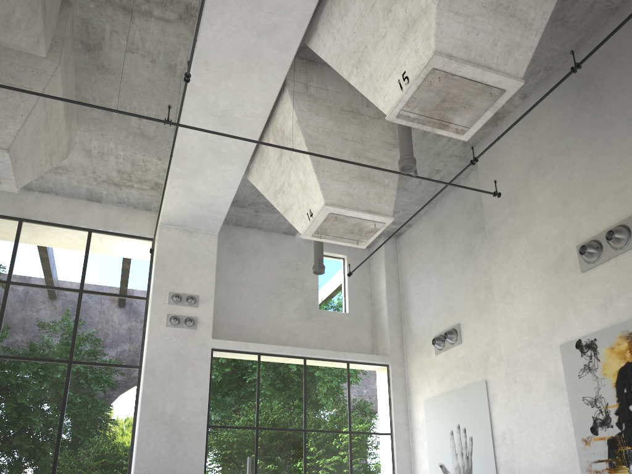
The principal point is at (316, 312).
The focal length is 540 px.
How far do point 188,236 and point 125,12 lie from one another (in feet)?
18.0

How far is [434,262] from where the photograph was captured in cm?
1323

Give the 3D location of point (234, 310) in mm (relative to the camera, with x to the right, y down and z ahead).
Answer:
(-2059, -57, 13650)

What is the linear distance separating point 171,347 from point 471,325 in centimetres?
653

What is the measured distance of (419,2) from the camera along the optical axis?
19.0 feet

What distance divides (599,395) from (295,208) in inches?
217

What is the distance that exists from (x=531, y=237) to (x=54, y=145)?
26.7 ft

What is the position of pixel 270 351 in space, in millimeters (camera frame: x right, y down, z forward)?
(-1070, 921, 12781)

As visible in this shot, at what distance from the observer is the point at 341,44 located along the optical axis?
23.9 ft

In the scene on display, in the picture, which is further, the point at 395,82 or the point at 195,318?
the point at 195,318

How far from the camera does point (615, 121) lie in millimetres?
8065

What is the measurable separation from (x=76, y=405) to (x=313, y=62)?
72.2ft

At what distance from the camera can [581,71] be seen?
8.83m

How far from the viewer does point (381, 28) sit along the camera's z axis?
6.46 m

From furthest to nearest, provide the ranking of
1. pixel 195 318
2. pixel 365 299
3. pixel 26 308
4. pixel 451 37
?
pixel 26 308 > pixel 365 299 > pixel 195 318 > pixel 451 37

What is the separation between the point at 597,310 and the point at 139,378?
368 inches

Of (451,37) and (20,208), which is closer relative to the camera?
(451,37)

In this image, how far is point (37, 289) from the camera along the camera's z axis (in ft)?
95.7

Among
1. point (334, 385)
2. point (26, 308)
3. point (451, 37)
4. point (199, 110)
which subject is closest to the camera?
point (451, 37)

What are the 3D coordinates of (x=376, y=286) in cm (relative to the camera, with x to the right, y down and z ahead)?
(168, -74, 1514)

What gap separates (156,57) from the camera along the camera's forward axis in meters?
9.06

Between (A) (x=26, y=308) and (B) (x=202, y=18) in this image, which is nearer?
(B) (x=202, y=18)

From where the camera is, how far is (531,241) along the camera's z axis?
31.1 ft
